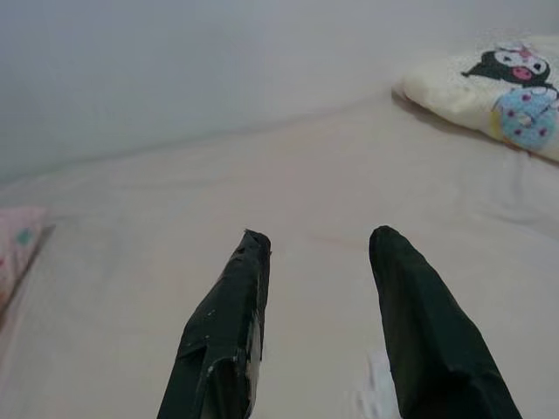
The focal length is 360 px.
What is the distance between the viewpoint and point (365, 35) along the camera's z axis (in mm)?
873

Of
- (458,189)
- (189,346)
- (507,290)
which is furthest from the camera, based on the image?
(458,189)

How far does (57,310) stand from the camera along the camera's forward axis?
55.6cm

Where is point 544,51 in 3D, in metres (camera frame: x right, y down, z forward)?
(0.661, -0.404, 0.898)

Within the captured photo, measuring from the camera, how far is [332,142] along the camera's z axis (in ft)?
2.763

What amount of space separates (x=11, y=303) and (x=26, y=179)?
42.8 cm

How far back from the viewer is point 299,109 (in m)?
0.951

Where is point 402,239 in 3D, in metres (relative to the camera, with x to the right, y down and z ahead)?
(0.032, 0.008, 0.097)

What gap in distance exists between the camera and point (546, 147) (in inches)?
27.04

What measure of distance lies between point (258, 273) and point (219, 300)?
0.52 inches

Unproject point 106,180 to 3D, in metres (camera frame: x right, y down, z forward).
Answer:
(-0.420, -0.071, 0.832)

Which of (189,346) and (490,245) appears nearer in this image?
(189,346)

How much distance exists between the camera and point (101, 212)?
0.753 meters

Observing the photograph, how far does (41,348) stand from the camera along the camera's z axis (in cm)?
50.7

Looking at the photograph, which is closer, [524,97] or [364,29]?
[524,97]

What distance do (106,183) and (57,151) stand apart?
0.180 meters

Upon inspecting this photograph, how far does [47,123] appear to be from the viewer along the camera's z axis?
833 mm

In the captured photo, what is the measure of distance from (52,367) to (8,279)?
18.4cm

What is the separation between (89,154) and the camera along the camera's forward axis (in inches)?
35.30

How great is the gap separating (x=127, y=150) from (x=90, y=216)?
232 mm

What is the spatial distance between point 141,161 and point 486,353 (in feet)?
2.974

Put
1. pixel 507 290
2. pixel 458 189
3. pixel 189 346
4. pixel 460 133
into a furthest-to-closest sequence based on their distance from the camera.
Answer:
pixel 460 133
pixel 458 189
pixel 507 290
pixel 189 346
